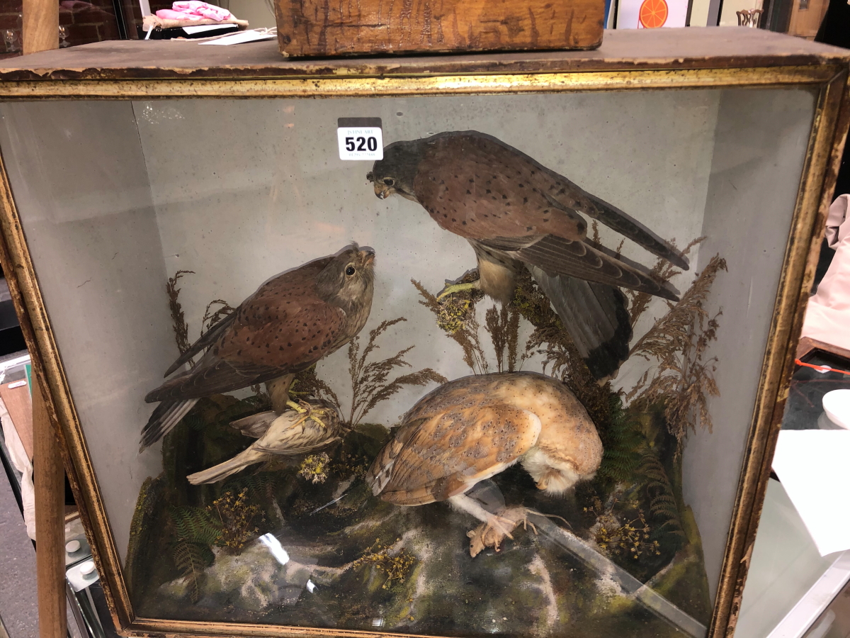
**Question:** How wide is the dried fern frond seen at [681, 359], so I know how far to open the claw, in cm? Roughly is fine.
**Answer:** It measures about 7cm.

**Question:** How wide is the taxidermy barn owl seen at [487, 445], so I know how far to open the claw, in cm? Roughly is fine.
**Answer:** It measures about 15cm.

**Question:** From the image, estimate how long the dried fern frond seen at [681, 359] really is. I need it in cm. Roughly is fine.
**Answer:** It comes to about 16cm.

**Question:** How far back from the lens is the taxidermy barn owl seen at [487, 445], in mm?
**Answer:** It's roughly 604mm from the lens.

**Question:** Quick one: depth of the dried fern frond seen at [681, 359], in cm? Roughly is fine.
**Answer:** Somewhere near 57cm.

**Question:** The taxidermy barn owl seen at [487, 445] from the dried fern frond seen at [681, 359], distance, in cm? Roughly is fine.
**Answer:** I get 18cm.

